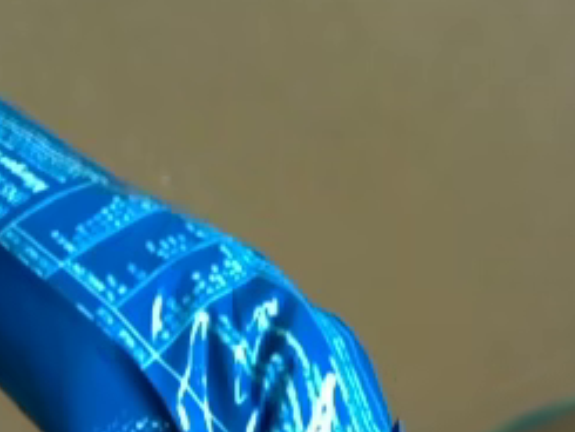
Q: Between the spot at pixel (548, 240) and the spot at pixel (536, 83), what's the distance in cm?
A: The distance from the spot at pixel (548, 240) to the spot at pixel (536, 83) is 14.9 centimeters.
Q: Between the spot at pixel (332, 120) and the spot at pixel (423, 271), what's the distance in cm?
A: The distance from the spot at pixel (332, 120) to the spot at pixel (423, 271) is 16.7 centimeters.
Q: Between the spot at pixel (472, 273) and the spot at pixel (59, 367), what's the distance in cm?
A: The distance from the spot at pixel (472, 273) to the spot at pixel (59, 367) is 51.0 centimeters.
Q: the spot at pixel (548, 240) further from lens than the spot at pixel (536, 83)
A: Yes
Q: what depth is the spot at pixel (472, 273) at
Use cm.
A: From where the picture was taken, the spot at pixel (472, 273) is about 56.4 centimeters away.
